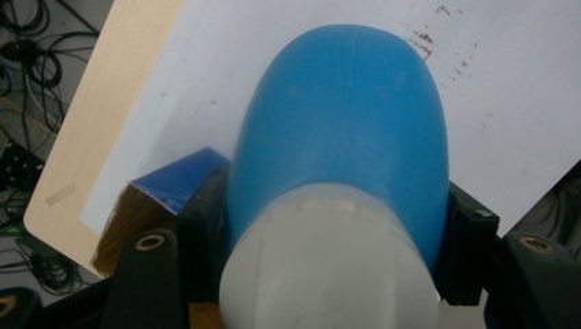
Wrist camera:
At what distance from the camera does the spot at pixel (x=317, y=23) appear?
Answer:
roughly 35.0cm
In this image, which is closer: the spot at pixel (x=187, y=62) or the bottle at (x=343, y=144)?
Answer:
the bottle at (x=343, y=144)
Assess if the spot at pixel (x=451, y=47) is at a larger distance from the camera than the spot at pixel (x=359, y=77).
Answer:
yes
